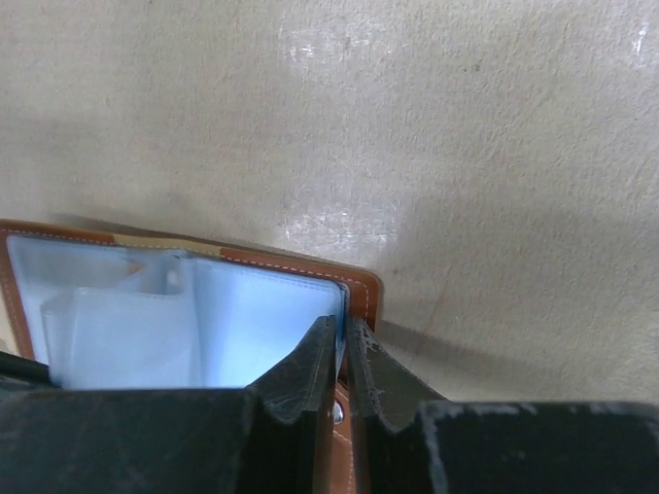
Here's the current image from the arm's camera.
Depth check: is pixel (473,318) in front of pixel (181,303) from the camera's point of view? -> Yes.
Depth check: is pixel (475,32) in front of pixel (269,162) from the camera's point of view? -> Yes.
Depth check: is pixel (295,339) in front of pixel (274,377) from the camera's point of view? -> No.
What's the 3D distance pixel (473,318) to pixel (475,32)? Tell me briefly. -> roughly 81 millimeters
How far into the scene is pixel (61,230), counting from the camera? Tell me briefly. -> Depth: 186 millimeters.
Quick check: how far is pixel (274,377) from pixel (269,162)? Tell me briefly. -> Estimated: 79 millimeters.
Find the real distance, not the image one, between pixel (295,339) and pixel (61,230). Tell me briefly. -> Close to 110 millimeters.
